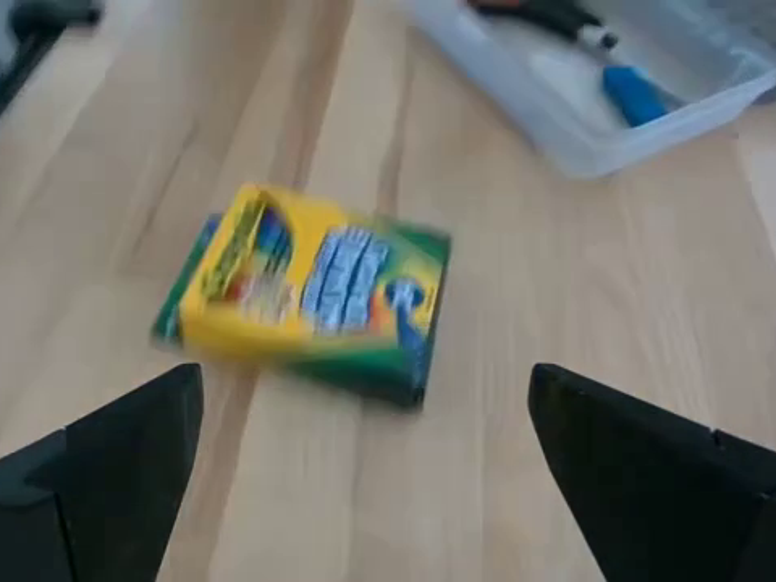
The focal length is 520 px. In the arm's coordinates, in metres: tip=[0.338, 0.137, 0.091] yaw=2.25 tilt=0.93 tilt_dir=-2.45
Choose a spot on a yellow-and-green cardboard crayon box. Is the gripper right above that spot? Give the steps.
Yellow-and-green cardboard crayon box: pixel (306, 293)
Going straight down, the gripper lands at: (346, 491)
Offset right in the image ≈ -0.015 m
Offset up in the image ≈ 0.069 m
Image right, in the arm's axes = (cos(yaw), sin(yaw)) = (cos(2.25), sin(2.25)) = (-0.628, 0.778)
Image up, in the arm's axes = (-sin(yaw), cos(yaw)) = (-0.778, -0.628)
Move = offset right × image right + offset up × image up = -0.015 × (-0.628, 0.778) + 0.069 × (-0.778, -0.628) = (-0.044, -0.055) m
Goal = tip + move = (0.338, 0.137) + (-0.044, -0.055) = (0.294, 0.082) m
Length of the move = √((-0.044)² + (-0.055)²) = 0.070 m
Lined up (within 0.02 m)? 0.070 ≥ 0.02, so no
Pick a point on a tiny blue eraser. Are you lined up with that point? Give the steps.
Tiny blue eraser: pixel (629, 89)
Going straight down, the gripper lands at: (346, 491)
Offset right in the image ≈ 0.169 m
Offset up in the image ≈ 0.219 m
Image right, in the arm's axes = (cos(yaw), sin(yaw)) = (cos(2.25), sin(2.25)) = (-0.628, 0.778)
Image up, in the arm's axes = (-sin(yaw), cos(yaw)) = (-0.778, -0.628)
Move = offset right × image right + offset up × image up = 0.169 × (-0.628, 0.778) + 0.219 × (-0.778, -0.628) = (-0.277, -0.006) m
Goal = tip + move = (0.338, 0.137) + (-0.277, -0.006) = (0.061, 0.131) m
Length of the move = √((-0.277)² + (-0.006)²) = 0.277 m
Lined up (within 0.02 m)? 0.277 ≥ 0.02, so no
